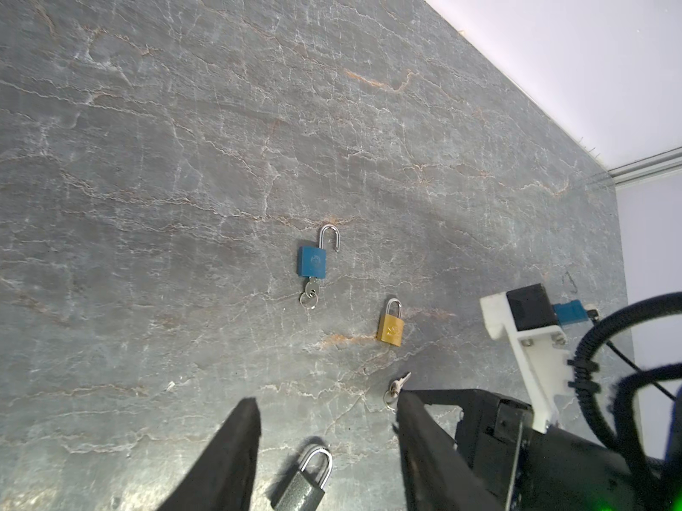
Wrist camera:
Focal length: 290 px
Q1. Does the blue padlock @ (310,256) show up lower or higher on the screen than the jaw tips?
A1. In the camera image, the blue padlock @ (310,256) appears higher than the jaw tips.

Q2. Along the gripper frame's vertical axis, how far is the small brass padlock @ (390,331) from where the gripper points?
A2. The gripper should go 3.9 inches down.

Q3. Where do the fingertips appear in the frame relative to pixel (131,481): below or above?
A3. In the frame, the fingertips are above pixel (131,481).

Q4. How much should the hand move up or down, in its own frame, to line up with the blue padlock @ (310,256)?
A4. Go 1.1 inches down.

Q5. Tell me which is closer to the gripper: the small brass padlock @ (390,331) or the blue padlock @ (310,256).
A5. The answer is the blue padlock.

